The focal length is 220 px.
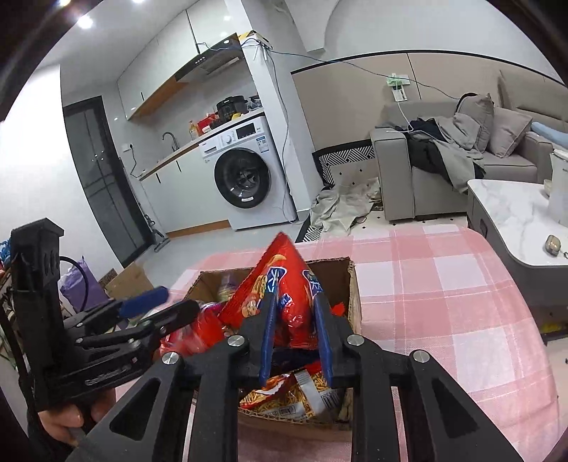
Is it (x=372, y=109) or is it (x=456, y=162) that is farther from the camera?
(x=372, y=109)

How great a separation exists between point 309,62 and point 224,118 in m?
0.978

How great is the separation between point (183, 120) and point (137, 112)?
69.3 cm

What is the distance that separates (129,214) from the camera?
2130 millimetres

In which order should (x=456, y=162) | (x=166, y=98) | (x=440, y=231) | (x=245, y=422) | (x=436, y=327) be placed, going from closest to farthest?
1. (x=245, y=422)
2. (x=436, y=327)
3. (x=440, y=231)
4. (x=456, y=162)
5. (x=166, y=98)

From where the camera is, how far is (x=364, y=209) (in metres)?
1.629

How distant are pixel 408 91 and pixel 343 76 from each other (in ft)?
1.930

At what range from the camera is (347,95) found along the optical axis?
5.051 feet

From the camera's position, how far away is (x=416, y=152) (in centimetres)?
102.2

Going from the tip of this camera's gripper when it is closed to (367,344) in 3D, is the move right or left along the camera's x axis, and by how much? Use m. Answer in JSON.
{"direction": "right", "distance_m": 0.028}

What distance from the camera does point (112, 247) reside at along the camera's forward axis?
1.906 metres

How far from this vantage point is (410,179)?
1124 millimetres

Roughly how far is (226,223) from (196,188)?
0.480m

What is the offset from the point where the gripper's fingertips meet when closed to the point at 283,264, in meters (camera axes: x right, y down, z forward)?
(-0.008, -0.024, 0.009)

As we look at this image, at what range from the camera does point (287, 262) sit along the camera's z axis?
0.456ft

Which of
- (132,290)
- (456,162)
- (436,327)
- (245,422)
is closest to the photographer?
(245,422)

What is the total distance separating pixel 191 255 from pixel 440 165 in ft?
6.916

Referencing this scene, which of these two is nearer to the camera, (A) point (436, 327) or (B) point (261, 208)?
(A) point (436, 327)

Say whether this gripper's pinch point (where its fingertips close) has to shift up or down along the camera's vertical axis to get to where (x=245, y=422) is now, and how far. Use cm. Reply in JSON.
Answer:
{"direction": "down", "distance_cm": 9.8}

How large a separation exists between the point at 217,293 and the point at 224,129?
168.5 centimetres

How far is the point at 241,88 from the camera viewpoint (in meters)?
1.669

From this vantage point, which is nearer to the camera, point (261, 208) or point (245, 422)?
point (245, 422)

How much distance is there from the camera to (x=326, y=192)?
6.343 feet

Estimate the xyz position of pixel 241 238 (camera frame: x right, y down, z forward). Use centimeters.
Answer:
(-46.6, -6.3, 188.8)

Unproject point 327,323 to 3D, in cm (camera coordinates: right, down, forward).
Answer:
(1.5, 3.5, 9.3)

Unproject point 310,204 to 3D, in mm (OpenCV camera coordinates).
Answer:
(130, -327, 1738)

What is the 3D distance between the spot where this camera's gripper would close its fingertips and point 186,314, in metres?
0.094
